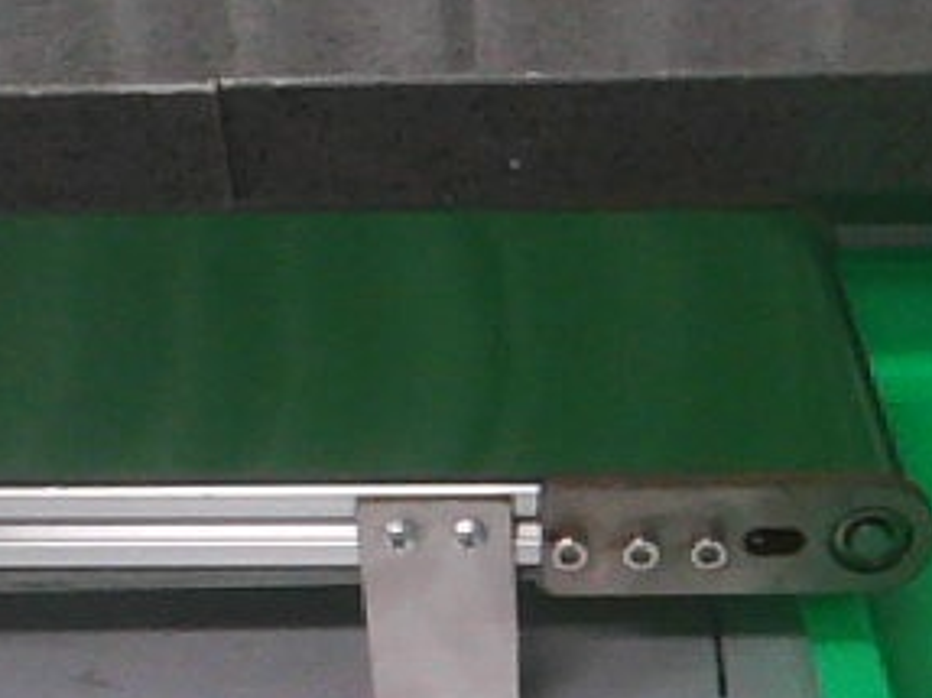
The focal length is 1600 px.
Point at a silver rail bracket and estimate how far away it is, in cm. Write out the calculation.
Location: (436, 553)
Edge pixels: (367, 625), (514, 620)
Size in the image = sqrt((514 - 367)^2 + (625 - 620)^2) = 147 px
Actual size ≈ 3.2 cm
Distance from the camera = focal length * actual size / size in the image = 1600 * 3.2 / 147 = 34.8 cm
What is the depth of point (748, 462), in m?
0.333
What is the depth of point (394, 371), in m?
0.375
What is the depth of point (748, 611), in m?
0.405
